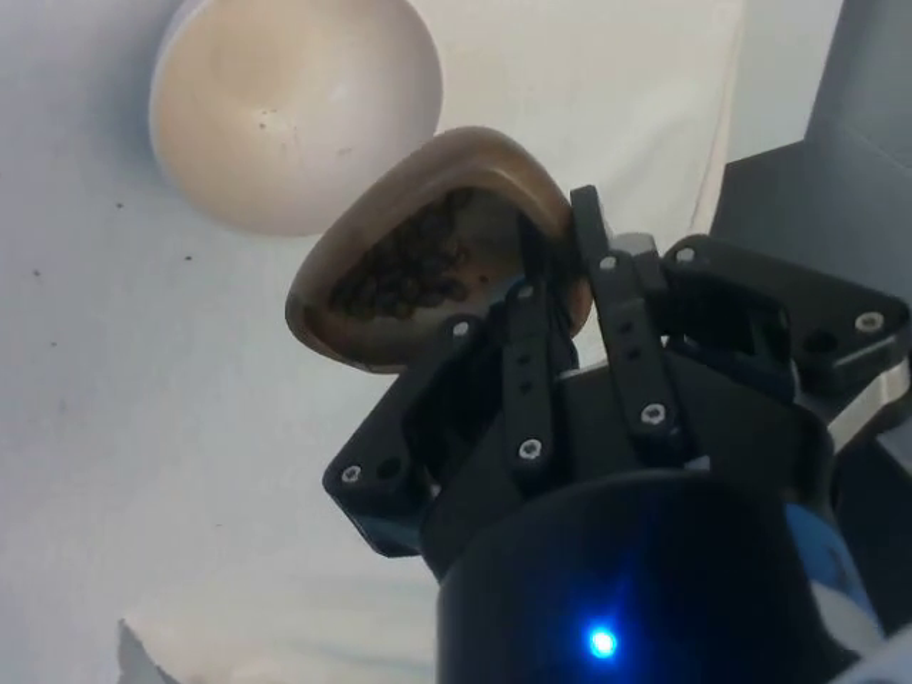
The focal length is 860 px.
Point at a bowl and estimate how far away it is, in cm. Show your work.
Pixel: (287, 103)
Edges: (150, 117), (438, 117)
Size in the image = 438 - 150 = 288 px
Real size ≈ 11.8 cm
Distance from the camera = focal length · real size / size in the image = 860 · 11.8 / 288 = 35.2 cm
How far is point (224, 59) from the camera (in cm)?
36.4
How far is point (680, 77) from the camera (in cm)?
47.9
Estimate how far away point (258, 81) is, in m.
0.378
